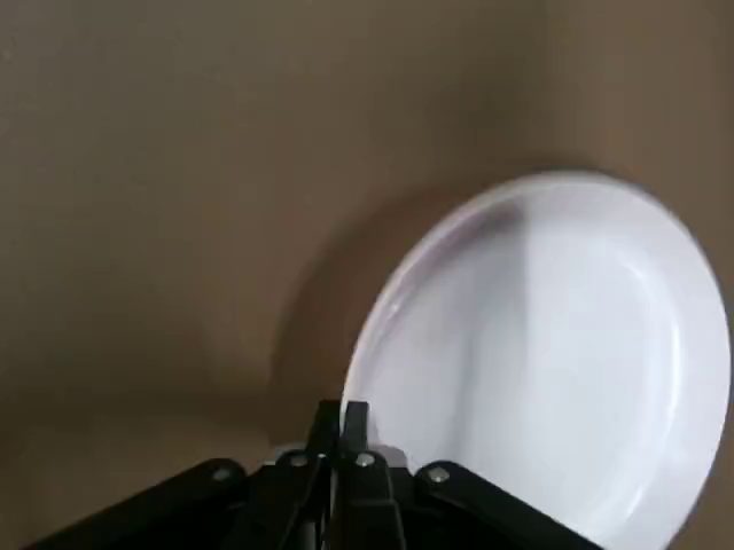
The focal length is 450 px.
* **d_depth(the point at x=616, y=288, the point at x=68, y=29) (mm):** 53
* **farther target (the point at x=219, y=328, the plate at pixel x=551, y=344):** plate at pixel x=551, y=344
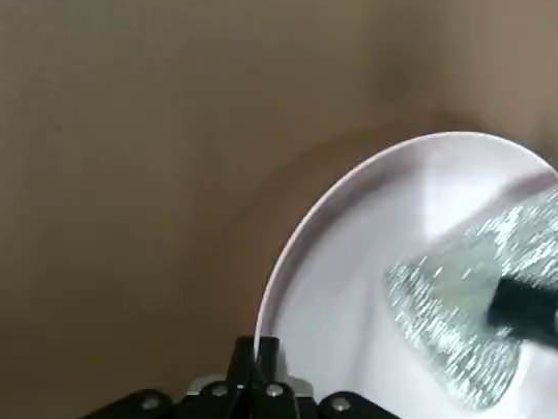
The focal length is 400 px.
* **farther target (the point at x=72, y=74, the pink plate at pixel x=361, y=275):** pink plate at pixel x=361, y=275
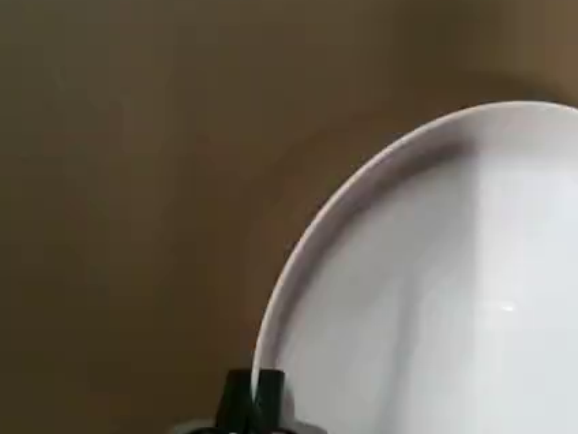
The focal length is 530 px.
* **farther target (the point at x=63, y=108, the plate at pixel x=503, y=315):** plate at pixel x=503, y=315
